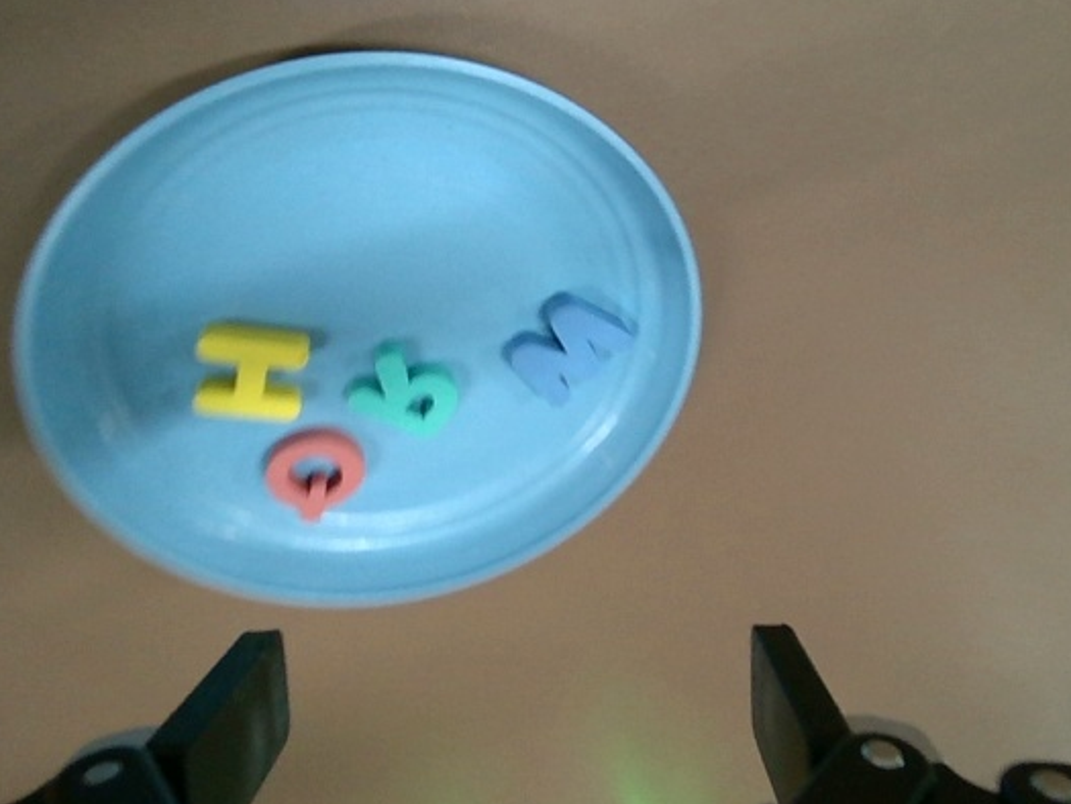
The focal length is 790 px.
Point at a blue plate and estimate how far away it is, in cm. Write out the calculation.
Location: (590, 205)
Endpoints: (12, 354), (700, 305)
Size in pixels = √((700 - 12)² + (354 - 305)²) = 690 px
Physical size ≈ 19.4 cm
Distance from the camera = focal length · physical size / size in pixels = 790 · 19.4 / 690 = 22.2 cm
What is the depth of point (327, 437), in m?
0.265
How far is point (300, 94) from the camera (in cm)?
19.8
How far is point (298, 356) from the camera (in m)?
0.241
